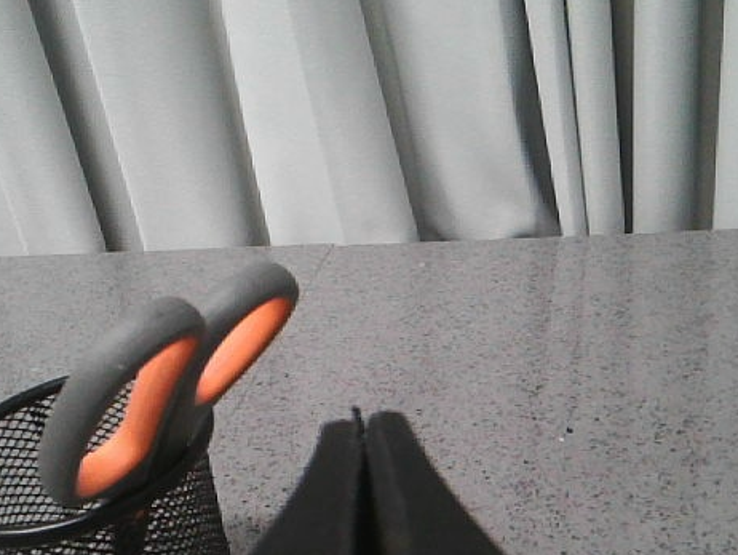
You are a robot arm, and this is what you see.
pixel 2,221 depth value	743 millimeters
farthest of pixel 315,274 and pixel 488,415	pixel 315,274
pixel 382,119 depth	629 millimeters
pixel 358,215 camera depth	651 millimeters
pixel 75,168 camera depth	692 millimeters
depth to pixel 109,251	729 millimeters
